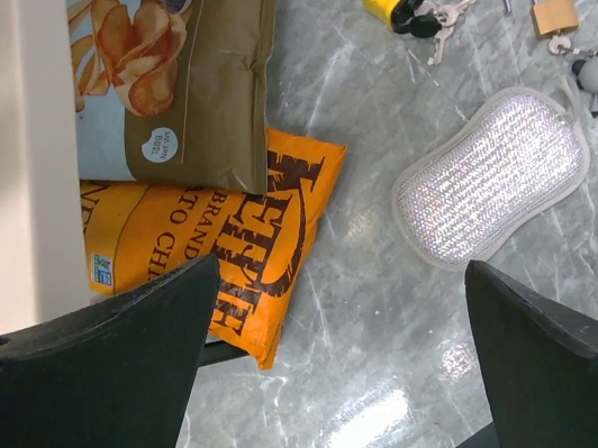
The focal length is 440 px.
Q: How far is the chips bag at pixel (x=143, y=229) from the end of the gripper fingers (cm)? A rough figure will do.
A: The fingertips are 22 cm from the chips bag at pixel (x=143, y=229).
